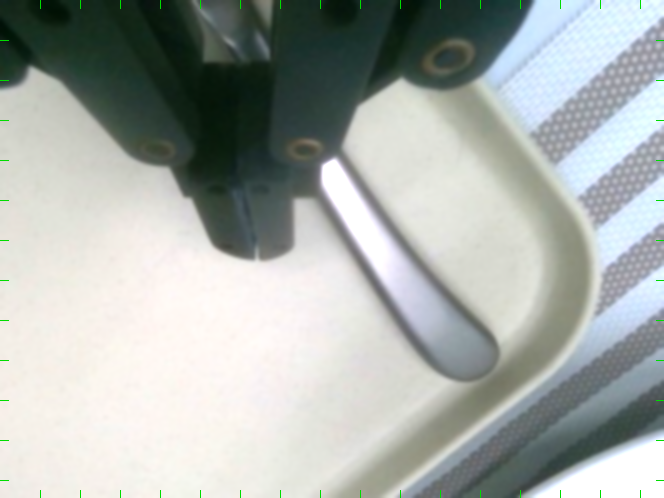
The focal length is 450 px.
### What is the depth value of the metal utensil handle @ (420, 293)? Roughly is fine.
The metal utensil handle @ (420, 293) sits about 121mm away.

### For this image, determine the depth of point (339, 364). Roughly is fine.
Around 129mm.

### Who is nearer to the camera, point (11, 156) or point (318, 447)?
Point (11, 156).

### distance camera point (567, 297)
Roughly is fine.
It's roughly 122mm from the lens.

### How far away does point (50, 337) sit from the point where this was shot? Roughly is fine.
Maybe 118mm.

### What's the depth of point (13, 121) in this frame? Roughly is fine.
103mm from the camera.

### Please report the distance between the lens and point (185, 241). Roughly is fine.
That's 115mm.

